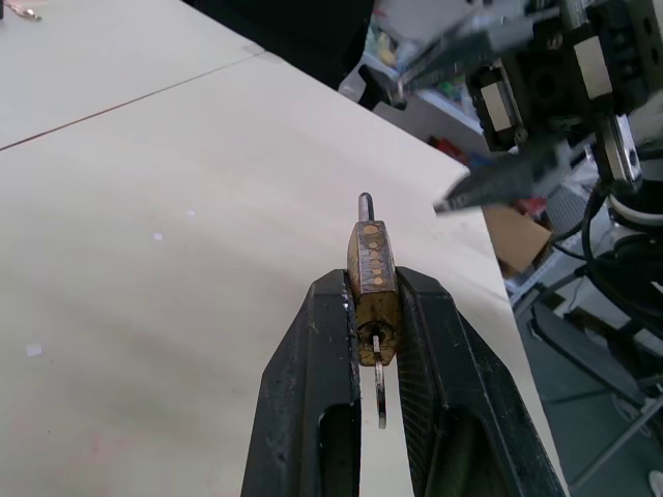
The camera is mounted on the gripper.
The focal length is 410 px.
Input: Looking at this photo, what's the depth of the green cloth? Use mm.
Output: No green cloth in view.
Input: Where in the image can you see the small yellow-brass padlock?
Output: (x=373, y=276)
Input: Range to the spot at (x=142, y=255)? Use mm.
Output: 211
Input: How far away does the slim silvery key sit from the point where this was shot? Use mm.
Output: 89
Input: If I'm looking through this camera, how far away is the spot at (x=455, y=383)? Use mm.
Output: 61
